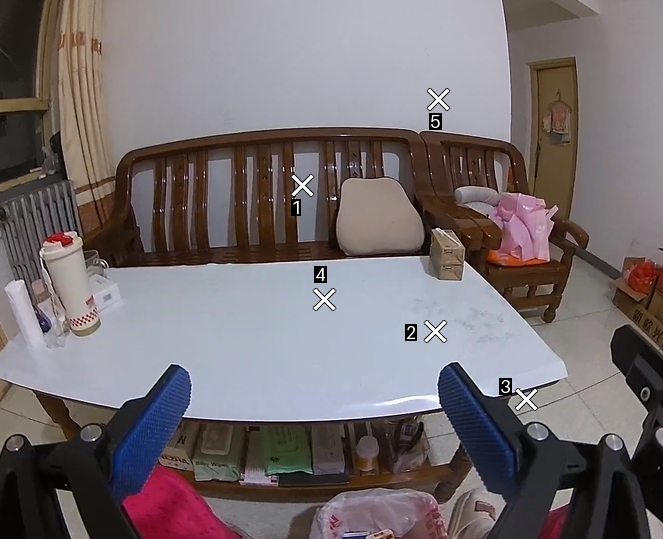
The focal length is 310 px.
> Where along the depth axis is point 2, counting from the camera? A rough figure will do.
0.49 meters
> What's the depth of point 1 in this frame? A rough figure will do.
1.57 meters
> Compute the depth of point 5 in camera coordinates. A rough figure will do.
1.48 meters
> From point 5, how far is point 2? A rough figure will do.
1.50 meters
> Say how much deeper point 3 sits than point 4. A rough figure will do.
0.32 meters
